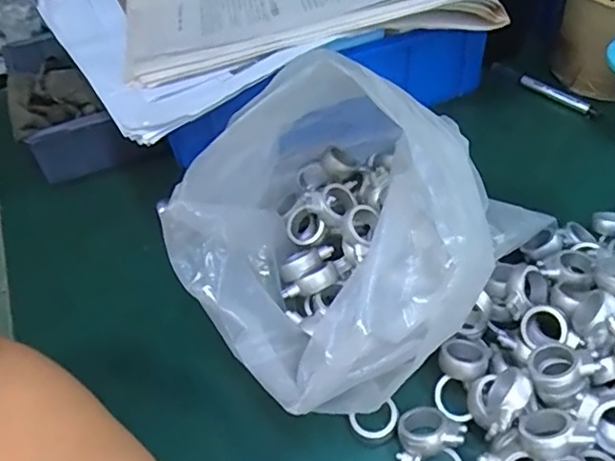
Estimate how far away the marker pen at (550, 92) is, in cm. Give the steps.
Opposite edges: (491, 65), (596, 113)
Real size across the line of sight ≈ 10.6 cm
Size in the image = sqrt((596 - 491)^2 + (113 - 65)^2) = 115 px
Focal length ≈ 580 px
Depth = focal length * real size / size in the image = 580 * 10.6 / 115 = 53.5 cm
